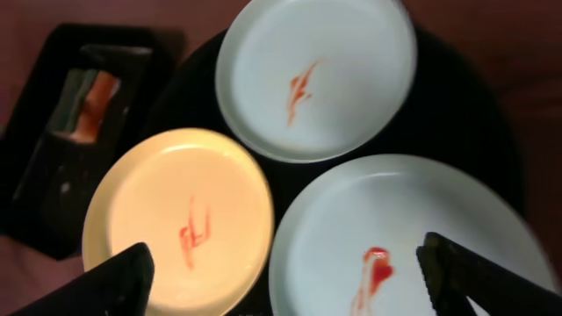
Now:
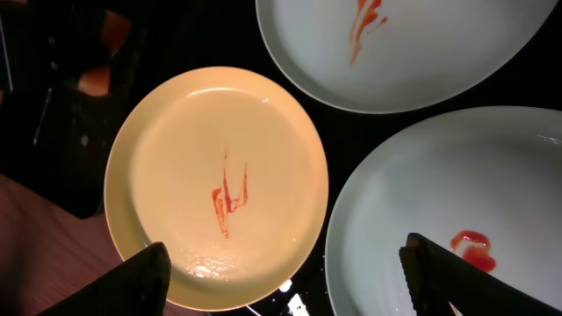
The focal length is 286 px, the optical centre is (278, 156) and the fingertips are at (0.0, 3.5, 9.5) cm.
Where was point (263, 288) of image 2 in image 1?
[221, 309]
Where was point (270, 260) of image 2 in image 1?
[229, 285]
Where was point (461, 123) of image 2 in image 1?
[365, 166]
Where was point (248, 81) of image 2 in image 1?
[211, 139]
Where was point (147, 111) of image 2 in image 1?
[128, 165]
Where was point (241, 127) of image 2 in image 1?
[205, 176]
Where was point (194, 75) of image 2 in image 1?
[168, 135]
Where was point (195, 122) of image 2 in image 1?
[167, 172]
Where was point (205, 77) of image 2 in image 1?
[177, 137]
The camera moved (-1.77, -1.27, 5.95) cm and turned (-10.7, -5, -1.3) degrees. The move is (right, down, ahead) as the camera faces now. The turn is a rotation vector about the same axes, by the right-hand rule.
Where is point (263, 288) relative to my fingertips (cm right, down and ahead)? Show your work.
Match in image 1: (221, 309)
Lens distortion: small
Corrected for the turn = (221, 309) rotated by (10.7, 5, 1.3) degrees = (247, 243)
Disparity in y = 243 − 288 = -45 px
Pixels from centre = 243 − 156 = 87 px
Depth = (focal length × move down − pixels from centre × move ahead) / disparity = (286 × (-1.27) − 87 × 5.95) / (-45) = (-363.22 − 517.65) / (-45) = -880.87 / (-45) = 19.6 cm
Right of the camera = (x − centre x) × depth / focal length = (263 − 278) × 19.6 / 286 = -1.0 cm
Down from the camera = (y − centre y) × depth / focal length = (288 − 156) × 19.6 / 286 = 9.0 cm
From the fingertips = (right, down, depth) − fingertips = (-1.0, 9.0, 19.6) − (0.0, 3.5, 9.5) = (-1.0, 5.5, 10.1) cm
Would the fingertips close on that exact spot? no
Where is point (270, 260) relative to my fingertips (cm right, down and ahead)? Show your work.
Match in image 1: (229, 285)
Lens distortion: small
Corrected for the turn = (229, 285) rotated by (10.7, 5, 1.3) degrees = (255, 223)
Disparity in y = 223 − 260 = -37 px
Pixels from centre = 223 − 156 = 67 px
Depth = (focal length × move down − pixels from centre × move ahead) / disparity = (286 × (-1.27) − 67 × 5.95) / (-37) = (-363.22 − 398.65) / (-37) = -761.87 / (-37) = 20.6 cm
Right of the camera = (x − centre x) × depth / focal length = (270 − 278) × 20.6 / 286 = -0.6 cm
Down from the camera = (y − centre y) × depth / focal length = (260 − 156) × 20.6 / 286 = 7.5 cm
From the fingertips = (right, down, depth) − fingertips = (-0.6, 7.5, 20.6) − (0.0, 3.5, 9.5) = (-0.6, 4.0, 11.1) cm
Would the fingertips close on that exact spot? no
